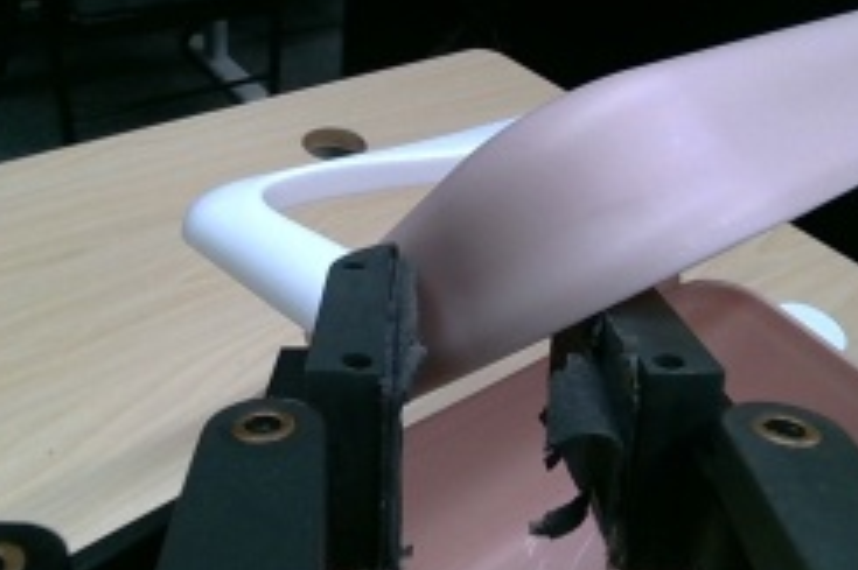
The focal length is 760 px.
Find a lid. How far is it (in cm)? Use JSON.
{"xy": [754, 117], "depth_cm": 9.3}
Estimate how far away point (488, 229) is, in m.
0.094
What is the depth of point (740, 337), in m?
0.308
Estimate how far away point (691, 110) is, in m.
0.090
